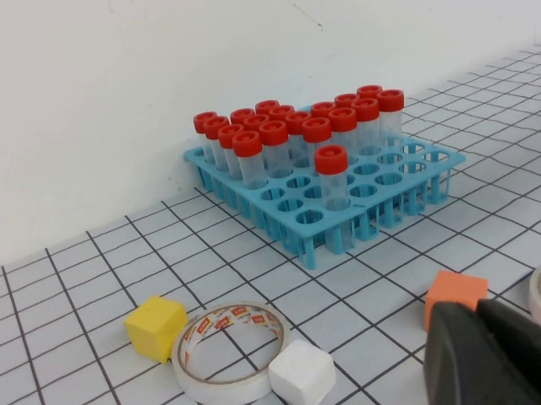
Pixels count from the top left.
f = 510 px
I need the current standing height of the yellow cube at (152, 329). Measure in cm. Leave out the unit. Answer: 3.4
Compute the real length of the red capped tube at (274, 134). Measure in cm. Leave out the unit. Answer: 6.1
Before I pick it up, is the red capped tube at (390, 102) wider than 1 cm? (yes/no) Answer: Yes.
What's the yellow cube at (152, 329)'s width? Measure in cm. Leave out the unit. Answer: 4.1
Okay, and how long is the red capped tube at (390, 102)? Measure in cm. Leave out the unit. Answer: 5.3
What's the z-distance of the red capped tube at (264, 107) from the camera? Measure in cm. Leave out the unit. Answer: 59.0
